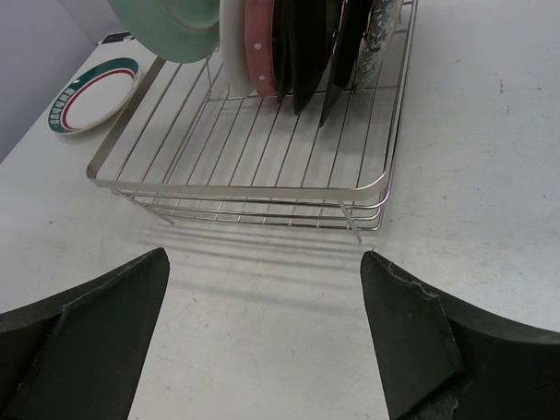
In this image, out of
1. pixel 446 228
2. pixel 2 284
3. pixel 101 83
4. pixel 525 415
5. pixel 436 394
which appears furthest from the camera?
pixel 101 83

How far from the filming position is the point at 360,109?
0.450 meters

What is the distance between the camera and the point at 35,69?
0.773 m

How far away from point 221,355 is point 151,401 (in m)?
0.079

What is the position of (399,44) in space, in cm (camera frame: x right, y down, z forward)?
(16.1, -22.4, 49.2)

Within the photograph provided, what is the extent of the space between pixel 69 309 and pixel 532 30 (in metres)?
0.551

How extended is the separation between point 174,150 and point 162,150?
0.074ft

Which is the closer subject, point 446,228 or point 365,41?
point 365,41

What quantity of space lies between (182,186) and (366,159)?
0.673 feet

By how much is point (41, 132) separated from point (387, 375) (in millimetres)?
805

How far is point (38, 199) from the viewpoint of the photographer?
58.1 centimetres

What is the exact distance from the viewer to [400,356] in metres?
0.101

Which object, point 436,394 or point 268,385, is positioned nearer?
point 436,394

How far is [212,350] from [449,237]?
24.6cm

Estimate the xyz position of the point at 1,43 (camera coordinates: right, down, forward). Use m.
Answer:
(-0.553, -0.330, 0.717)

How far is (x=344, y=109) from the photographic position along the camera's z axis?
1.506 ft

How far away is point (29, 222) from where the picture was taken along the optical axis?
55.5cm

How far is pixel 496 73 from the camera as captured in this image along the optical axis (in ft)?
1.362

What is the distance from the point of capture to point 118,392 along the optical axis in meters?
0.103

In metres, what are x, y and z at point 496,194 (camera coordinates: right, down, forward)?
(0.203, -0.015, 0.336)

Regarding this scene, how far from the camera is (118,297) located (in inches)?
4.05

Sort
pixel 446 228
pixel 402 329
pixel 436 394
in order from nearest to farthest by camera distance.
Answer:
pixel 436 394, pixel 402 329, pixel 446 228

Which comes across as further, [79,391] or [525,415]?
[79,391]
